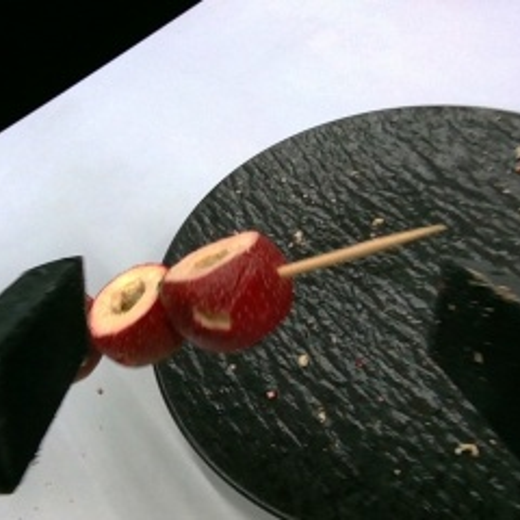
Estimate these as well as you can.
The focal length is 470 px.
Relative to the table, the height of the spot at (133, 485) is 0.00 m.
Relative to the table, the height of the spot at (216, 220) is 0.02 m.
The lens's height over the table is 0.18 m.
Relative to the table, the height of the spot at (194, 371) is 0.02 m.
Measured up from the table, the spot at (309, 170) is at 0.02 m.
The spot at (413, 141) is 0.02 m above the table.
